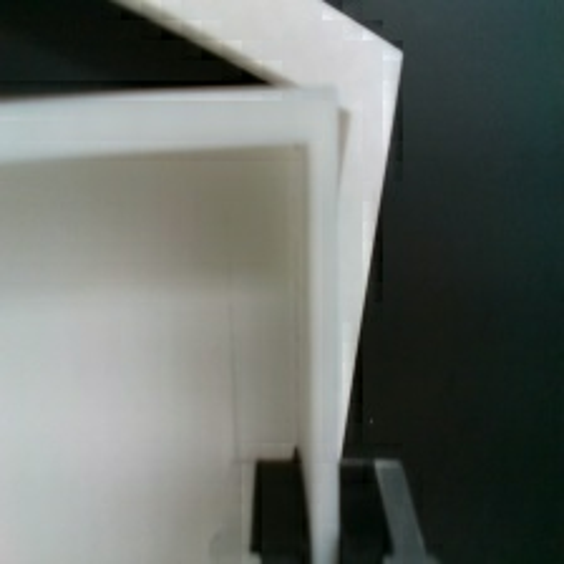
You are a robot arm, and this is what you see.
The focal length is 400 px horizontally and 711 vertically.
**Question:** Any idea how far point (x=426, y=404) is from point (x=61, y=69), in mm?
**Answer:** 206 mm

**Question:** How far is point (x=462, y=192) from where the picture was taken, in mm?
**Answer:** 221 mm

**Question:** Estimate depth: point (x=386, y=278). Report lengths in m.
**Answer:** 0.215 m

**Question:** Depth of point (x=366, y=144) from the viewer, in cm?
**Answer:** 17.3 cm

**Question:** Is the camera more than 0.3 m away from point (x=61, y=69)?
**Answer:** no

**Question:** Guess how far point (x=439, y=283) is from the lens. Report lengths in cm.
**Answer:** 22.4 cm

